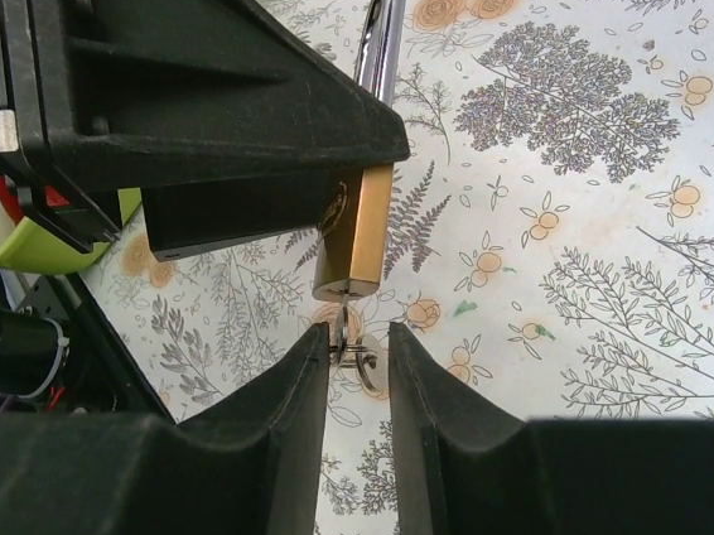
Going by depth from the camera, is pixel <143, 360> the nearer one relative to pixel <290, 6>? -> yes
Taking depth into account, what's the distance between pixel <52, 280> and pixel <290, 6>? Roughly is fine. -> around 33 cm
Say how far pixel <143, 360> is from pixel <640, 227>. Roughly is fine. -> around 33 cm
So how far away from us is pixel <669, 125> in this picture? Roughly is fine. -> around 24 cm
